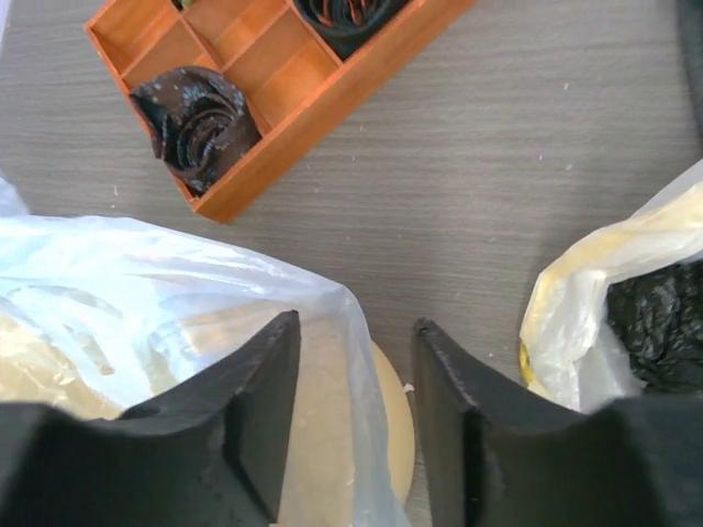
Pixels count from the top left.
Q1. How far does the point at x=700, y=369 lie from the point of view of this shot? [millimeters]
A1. 263 millimeters.

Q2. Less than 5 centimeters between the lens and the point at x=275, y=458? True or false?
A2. False.

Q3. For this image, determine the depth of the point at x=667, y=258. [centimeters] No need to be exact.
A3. 25 centimeters.

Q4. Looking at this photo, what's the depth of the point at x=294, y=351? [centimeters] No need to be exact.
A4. 13 centimeters.

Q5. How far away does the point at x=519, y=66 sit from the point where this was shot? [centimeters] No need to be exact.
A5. 37 centimeters.

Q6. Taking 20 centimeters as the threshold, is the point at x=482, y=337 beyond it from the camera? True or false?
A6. True.

